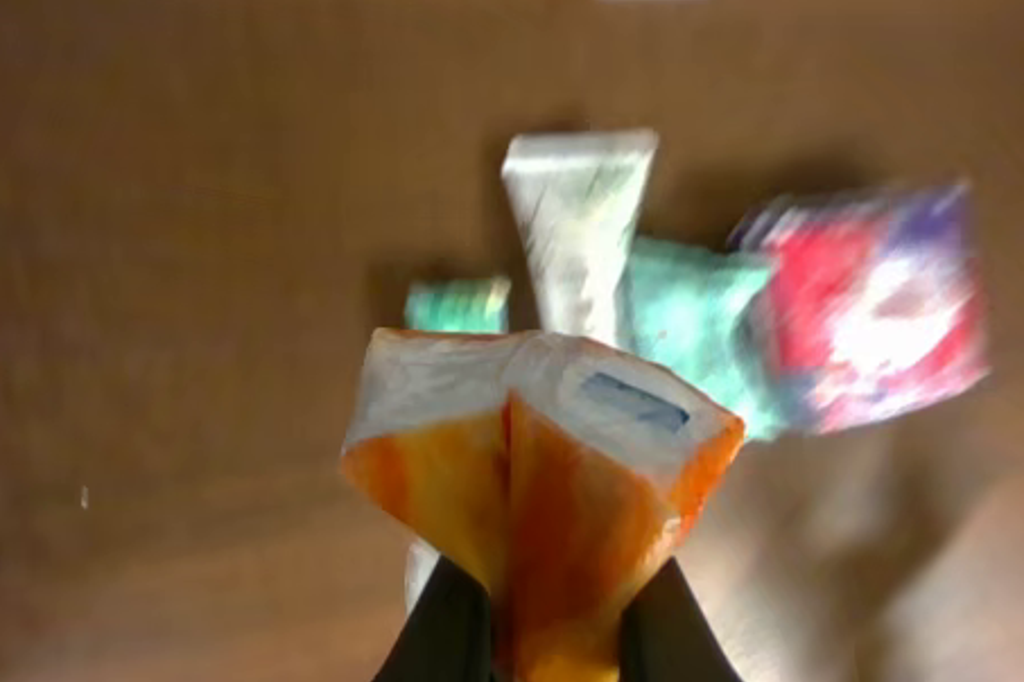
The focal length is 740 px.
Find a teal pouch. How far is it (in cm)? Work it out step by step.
Position in the image: (460, 305)
Edge pixels: (408, 305), (505, 305)
Span in pixels = 505 - 408 = 97 px
True span ~ 4.9 cm
Depth = focal length * true span / span in pixels = 740 * 4.9 / 97 = 37.4 cm
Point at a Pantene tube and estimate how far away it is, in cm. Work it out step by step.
Position in the image: (575, 175)
Edge pixels: (516, 216), (632, 238)
Span in pixels = sqrt((632 - 516)**2 + (238 - 216)**2) = 118 px
True span ~ 6.1 cm
Depth = focal length * true span / span in pixels = 740 * 6.1 / 118 = 38.3 cm
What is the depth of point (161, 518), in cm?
35.5
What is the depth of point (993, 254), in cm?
52.9
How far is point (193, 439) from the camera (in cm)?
35.9
